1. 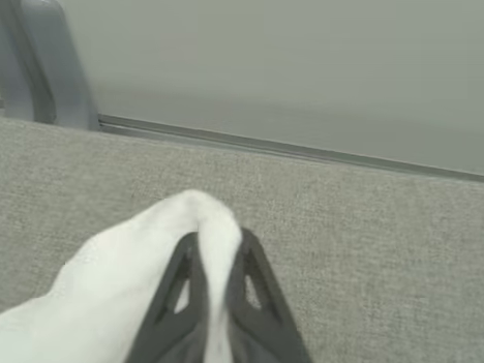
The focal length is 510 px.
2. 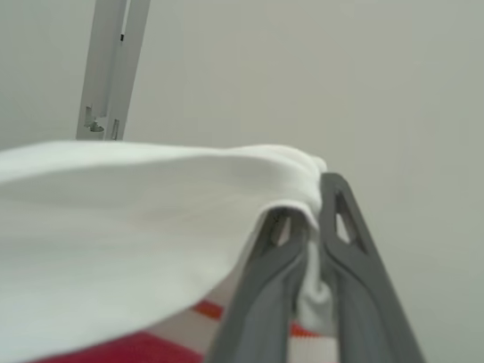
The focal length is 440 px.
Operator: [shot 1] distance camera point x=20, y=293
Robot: Depth: 16.7 cm.
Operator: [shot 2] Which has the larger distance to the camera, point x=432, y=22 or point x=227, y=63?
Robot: point x=227, y=63
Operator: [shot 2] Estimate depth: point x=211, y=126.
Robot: The camera is 66.0 cm from point x=211, y=126.
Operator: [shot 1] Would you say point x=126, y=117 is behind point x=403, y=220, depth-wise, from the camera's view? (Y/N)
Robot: Y
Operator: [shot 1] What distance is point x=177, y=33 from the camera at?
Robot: 46.9 cm from the camera.
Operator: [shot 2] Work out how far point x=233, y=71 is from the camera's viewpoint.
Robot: Somewhere near 61.9 cm.
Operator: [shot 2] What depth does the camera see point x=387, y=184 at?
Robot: Somewhere near 62.6 cm.
